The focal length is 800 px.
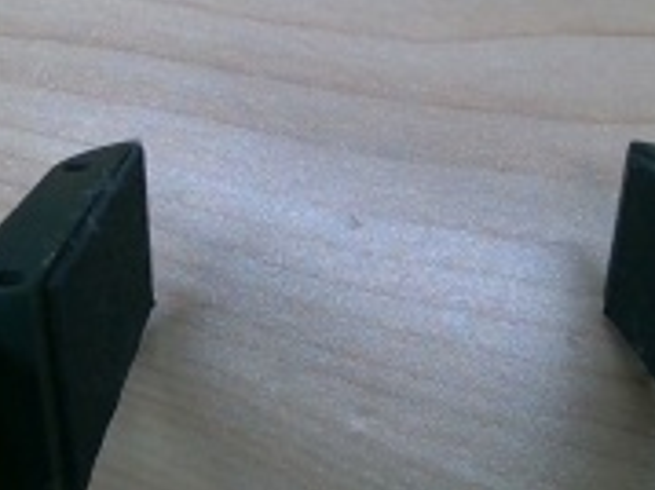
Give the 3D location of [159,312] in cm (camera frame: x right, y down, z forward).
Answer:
(-2.3, 0.9, 10.9)

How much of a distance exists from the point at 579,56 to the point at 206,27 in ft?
0.198

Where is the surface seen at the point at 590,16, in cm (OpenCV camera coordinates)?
(4.3, -3.7, 12.7)

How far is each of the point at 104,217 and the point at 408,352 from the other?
0.145 feet

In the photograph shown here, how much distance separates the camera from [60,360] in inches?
2.77

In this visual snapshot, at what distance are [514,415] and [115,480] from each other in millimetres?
50

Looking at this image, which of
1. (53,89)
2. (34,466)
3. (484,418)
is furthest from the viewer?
(53,89)

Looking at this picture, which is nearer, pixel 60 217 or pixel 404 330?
pixel 60 217

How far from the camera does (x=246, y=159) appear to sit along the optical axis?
0.388ft

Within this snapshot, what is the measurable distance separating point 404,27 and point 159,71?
0.040 m

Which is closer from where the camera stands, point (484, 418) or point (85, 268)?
point (85, 268)

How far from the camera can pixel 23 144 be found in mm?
121

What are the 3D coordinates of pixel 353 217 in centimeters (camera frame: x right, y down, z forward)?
(0.4, -0.4, 11.4)

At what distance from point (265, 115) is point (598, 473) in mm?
67

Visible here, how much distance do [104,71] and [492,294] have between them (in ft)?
0.230

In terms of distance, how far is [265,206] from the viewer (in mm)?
115

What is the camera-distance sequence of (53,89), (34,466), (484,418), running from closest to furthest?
(34,466)
(484,418)
(53,89)

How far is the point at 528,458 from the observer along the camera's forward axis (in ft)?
0.325

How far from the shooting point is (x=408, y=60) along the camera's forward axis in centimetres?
12.5

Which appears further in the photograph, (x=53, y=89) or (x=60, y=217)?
(x=53, y=89)

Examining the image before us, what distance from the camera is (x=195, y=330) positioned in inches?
4.23

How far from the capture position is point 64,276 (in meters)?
0.071

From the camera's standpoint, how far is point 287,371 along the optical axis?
0.105m
